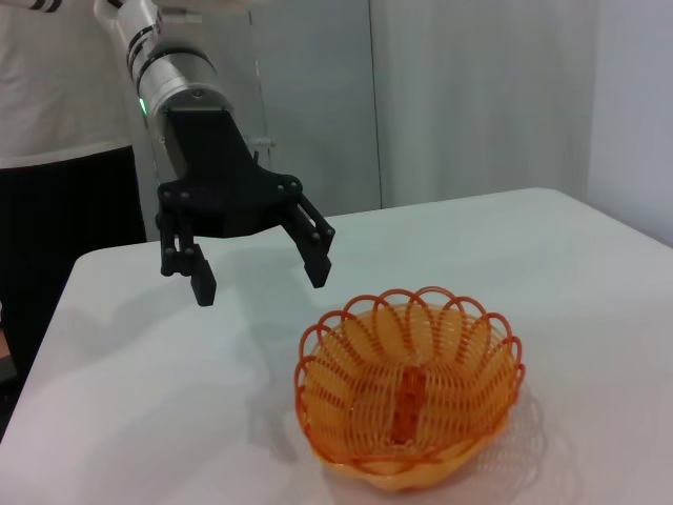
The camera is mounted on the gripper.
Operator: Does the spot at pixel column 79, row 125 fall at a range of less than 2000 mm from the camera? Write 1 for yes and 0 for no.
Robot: 1
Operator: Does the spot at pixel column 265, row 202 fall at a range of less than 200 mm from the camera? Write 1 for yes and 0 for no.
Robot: 0
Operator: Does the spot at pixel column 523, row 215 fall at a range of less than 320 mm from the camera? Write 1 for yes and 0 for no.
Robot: 0
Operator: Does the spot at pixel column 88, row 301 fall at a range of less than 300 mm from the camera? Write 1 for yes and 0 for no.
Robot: 0
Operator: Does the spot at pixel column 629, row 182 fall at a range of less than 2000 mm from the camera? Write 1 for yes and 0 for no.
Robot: 1
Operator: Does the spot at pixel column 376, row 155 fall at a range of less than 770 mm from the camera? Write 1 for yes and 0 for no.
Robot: 0
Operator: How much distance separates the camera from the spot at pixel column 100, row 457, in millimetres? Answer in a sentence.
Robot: The camera sees the spot at pixel column 100, row 457 at a depth of 420 mm.
